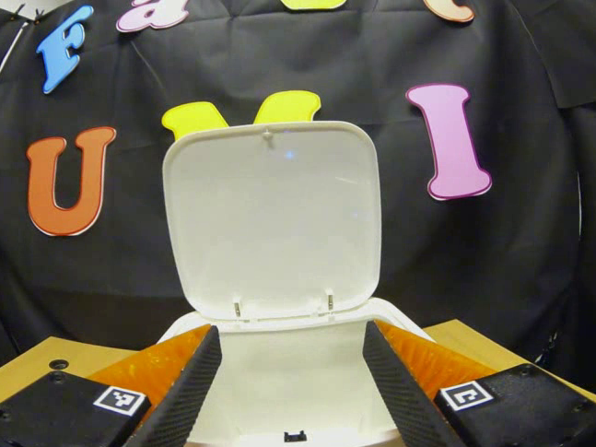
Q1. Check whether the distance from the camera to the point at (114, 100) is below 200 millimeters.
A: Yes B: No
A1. B

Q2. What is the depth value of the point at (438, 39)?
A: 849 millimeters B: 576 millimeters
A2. B

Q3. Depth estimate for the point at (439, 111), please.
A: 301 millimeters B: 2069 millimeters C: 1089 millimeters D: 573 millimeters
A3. D

